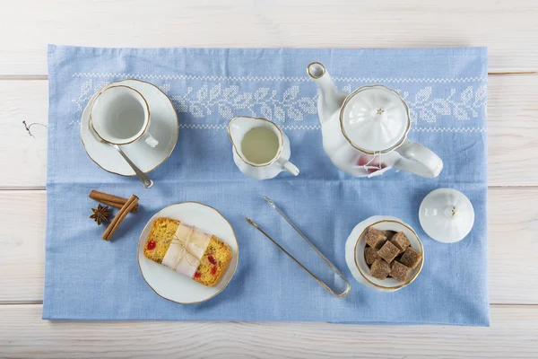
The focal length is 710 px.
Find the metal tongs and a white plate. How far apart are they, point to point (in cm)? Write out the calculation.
Metal tongs: at (313, 247), depth: about 107.4 cm
White plate: at (175, 279), depth: about 107.3 cm
Offset in the image plane: about 21.5 cm
Depth offset = 107.4 - 107.3 = 0.1 cm
Distance = sqrt(offset in the image plane^2 + depth offset^2) = sqrt(21.5^2 + 0.1^2) = 21.5 cm
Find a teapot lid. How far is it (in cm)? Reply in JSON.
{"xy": [375, 119], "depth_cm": 91.0}
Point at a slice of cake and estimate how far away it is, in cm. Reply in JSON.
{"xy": [187, 250], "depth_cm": 106.4}
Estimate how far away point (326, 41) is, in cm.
112.4
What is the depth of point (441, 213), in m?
1.060
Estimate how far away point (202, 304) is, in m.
1.089
